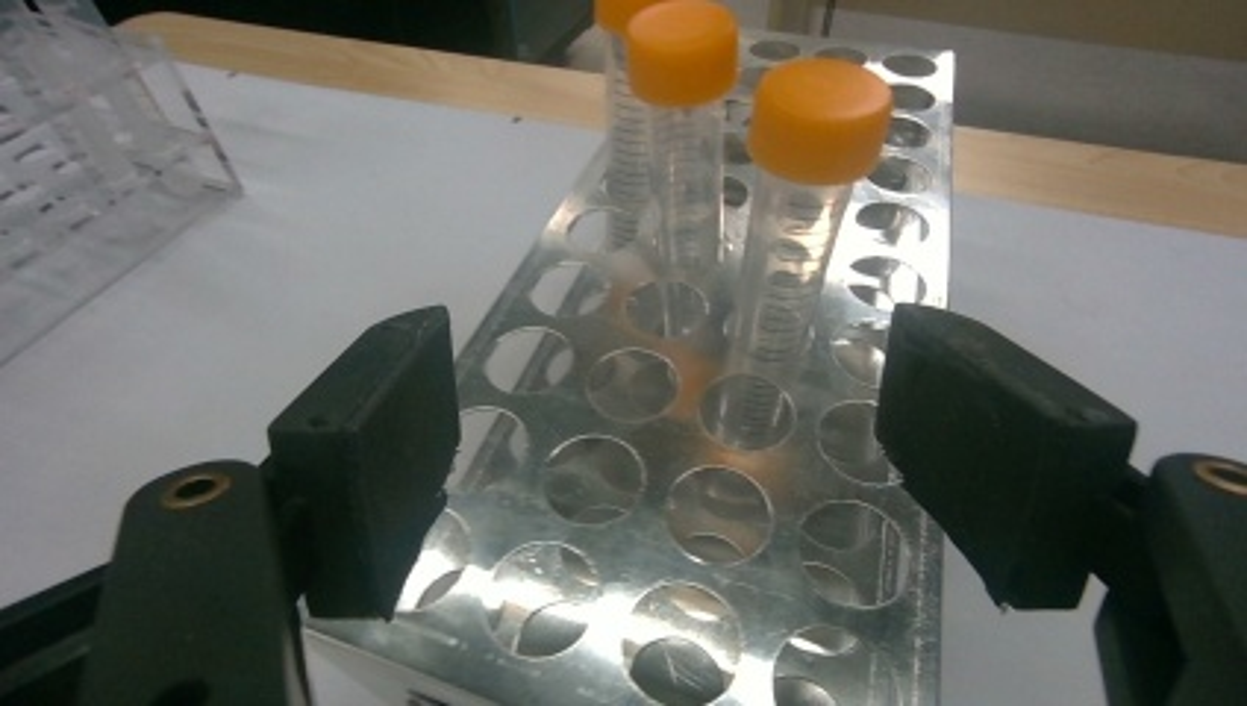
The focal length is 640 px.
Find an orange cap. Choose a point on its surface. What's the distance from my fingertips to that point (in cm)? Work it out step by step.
Where the fingertips would meet: at (673, 390), depth ≈ 11.2 cm
Orange cap: at (819, 98), depth ≈ 9.6 cm
Ahead = object depth − fingertip depth = 9.6 − 11.2 = -1.6 cm
Right of the fingertips ≈ 2.1 cm
Down from the fingertips ≈ -4.5 cm
Straight-line distance = √(ahead² + right² + down²) = √((-1.6)² + 2.1² + (-4.5)²) = 5.2 cm
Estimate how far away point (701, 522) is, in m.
0.11
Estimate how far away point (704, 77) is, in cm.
11.6
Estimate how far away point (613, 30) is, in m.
0.14
